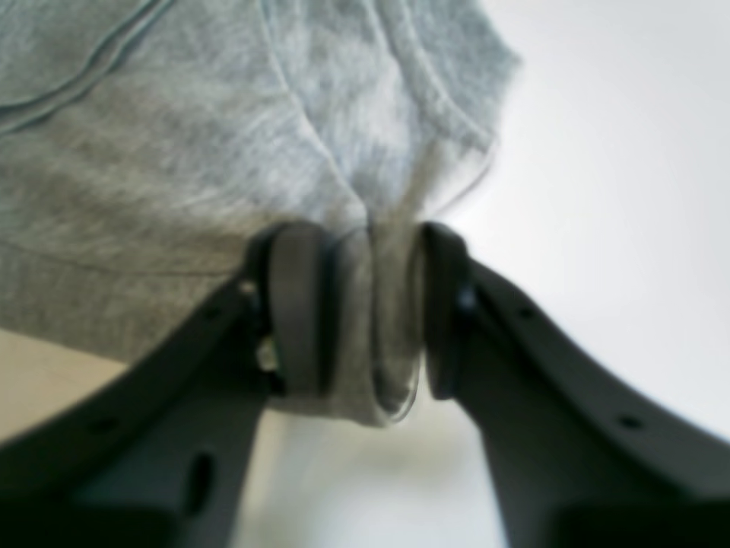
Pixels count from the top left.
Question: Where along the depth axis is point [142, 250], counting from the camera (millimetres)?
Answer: 118 mm from the camera.

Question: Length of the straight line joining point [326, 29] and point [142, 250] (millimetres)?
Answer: I'd say 85 mm.

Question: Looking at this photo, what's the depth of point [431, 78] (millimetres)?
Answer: 120 mm from the camera.

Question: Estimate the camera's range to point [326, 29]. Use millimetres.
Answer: Roughly 126 mm.

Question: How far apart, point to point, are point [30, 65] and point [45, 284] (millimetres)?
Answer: Roughly 70 mm.

